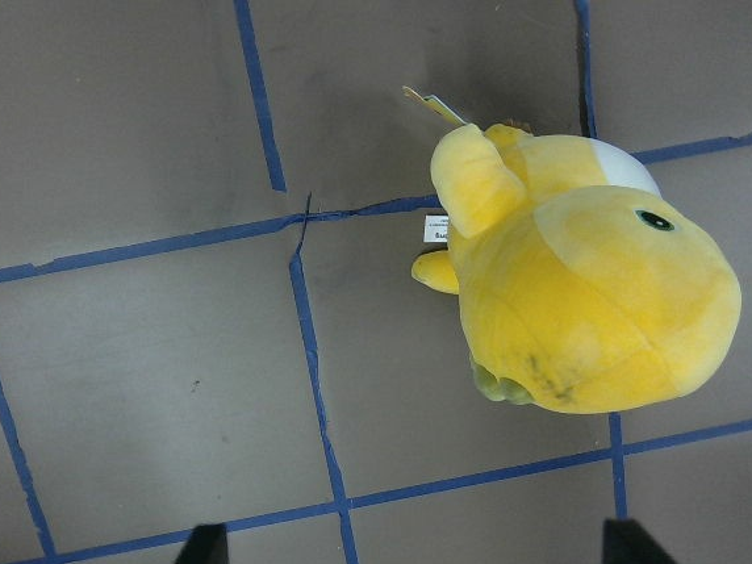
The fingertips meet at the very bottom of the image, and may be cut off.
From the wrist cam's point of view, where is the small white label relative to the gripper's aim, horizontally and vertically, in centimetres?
3.9 cm right, then 9.0 cm up
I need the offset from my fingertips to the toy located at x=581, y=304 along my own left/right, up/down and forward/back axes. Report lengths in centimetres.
8.0 cm right, then 5.3 cm up, then 10.5 cm forward
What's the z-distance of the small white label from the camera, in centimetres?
45.9 cm
